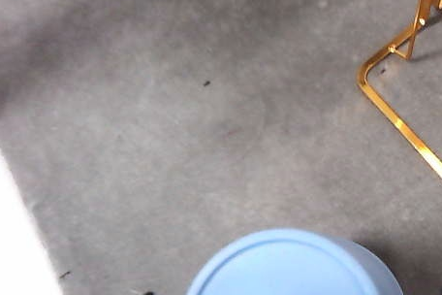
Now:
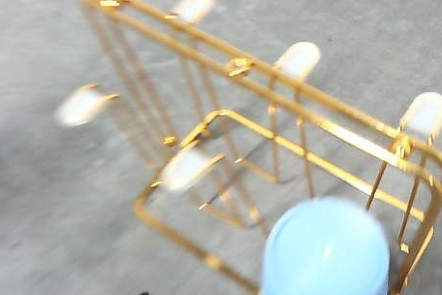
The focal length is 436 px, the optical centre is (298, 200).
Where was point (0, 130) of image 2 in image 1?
out of view
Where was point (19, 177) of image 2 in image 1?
out of view
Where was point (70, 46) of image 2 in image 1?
out of view
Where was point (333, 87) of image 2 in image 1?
out of view
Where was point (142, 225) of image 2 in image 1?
[364, 101]
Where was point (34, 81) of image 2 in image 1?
out of view
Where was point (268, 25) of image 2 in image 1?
out of view
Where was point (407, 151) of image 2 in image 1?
out of view
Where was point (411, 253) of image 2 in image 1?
out of view
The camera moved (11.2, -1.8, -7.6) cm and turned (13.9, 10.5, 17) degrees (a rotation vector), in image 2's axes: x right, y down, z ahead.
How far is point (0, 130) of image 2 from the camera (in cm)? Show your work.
Match in image 1: out of view, so can't triangulate
Estimated depth ≈ 43.1 cm
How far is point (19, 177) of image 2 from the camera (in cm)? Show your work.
Match in image 1: out of view, so can't triangulate
Estimated depth ≈ 40.5 cm
